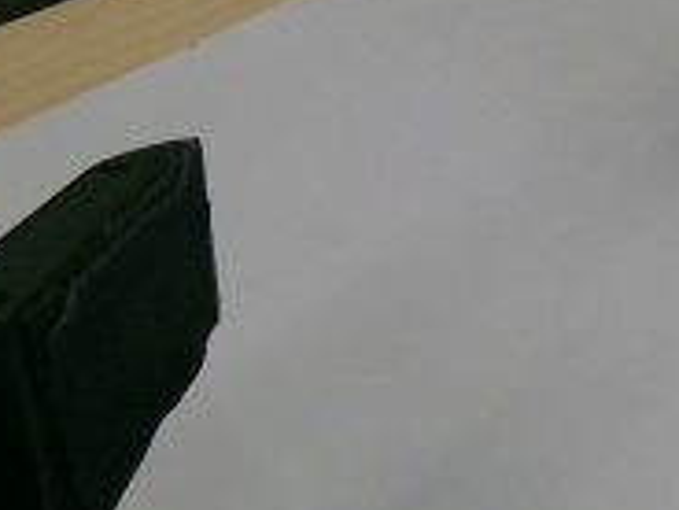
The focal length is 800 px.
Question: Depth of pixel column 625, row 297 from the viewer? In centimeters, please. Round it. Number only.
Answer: 32

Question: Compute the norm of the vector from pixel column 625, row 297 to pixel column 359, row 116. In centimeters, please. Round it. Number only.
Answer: 15

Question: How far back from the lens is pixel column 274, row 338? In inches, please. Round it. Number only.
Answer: 13

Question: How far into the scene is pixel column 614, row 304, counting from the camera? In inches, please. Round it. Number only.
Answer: 12

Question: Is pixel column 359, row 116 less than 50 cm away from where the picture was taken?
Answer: yes

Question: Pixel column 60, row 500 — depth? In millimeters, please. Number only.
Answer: 79

